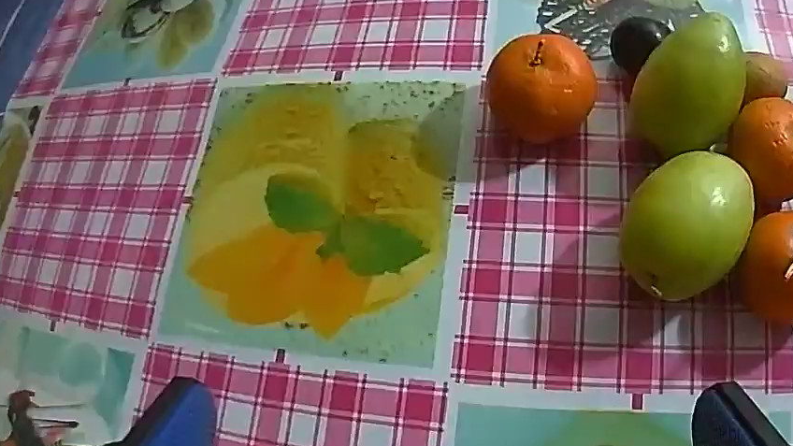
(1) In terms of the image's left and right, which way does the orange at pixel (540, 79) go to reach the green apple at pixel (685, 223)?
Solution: right
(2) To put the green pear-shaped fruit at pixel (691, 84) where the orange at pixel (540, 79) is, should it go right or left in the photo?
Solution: left
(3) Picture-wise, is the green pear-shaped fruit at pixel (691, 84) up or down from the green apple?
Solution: up
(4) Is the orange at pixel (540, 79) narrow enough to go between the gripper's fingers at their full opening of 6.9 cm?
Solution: yep
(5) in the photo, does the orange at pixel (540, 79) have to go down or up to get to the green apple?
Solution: down
